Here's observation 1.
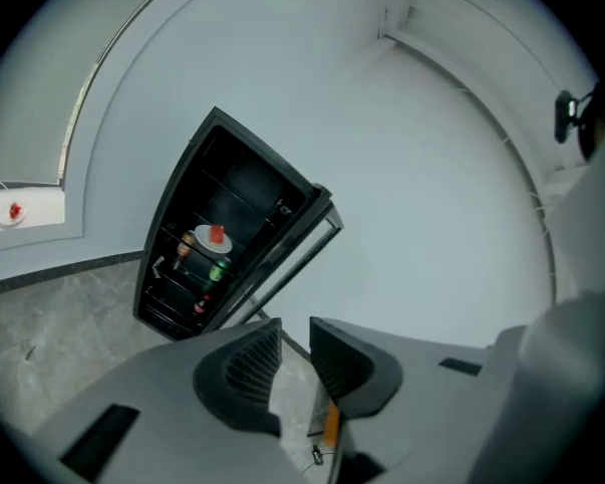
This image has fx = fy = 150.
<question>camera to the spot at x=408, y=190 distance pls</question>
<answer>33.5 inches from the camera.</answer>
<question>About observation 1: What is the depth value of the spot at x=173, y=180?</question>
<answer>About 12.6 inches.</answer>
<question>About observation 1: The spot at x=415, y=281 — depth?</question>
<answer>About 36.3 inches.</answer>
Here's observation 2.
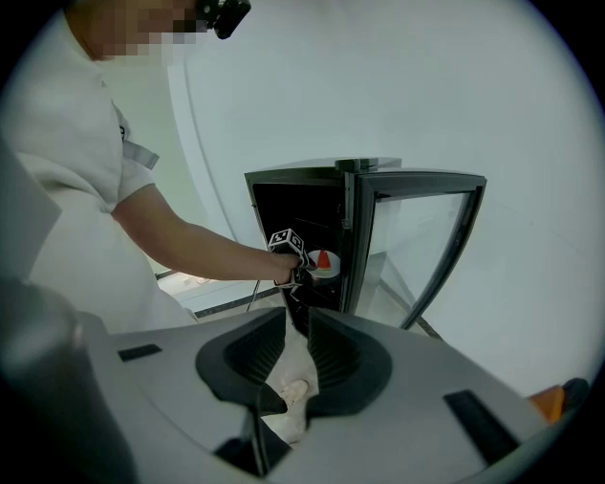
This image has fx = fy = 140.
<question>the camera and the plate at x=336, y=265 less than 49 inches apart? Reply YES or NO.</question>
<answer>YES</answer>
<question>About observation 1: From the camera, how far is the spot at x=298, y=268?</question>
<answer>I'd say 30.4 inches.</answer>
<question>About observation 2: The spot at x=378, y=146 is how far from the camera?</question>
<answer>Somewhere near 24.8 inches.</answer>
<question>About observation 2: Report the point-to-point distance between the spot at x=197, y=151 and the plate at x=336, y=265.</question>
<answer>I get 34.7 inches.</answer>
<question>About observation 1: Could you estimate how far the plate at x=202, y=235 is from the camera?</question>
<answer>It's about 19.3 inches away.</answer>
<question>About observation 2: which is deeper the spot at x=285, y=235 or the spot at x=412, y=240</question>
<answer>The spot at x=285, y=235 is farther.</answer>
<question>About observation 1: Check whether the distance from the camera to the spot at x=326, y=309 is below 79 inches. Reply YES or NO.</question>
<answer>YES</answer>
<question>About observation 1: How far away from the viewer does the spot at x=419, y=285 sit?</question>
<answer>It's 36.2 inches away.</answer>
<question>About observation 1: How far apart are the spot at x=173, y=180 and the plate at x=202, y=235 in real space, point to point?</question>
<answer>That's roughly 8.8 inches.</answer>
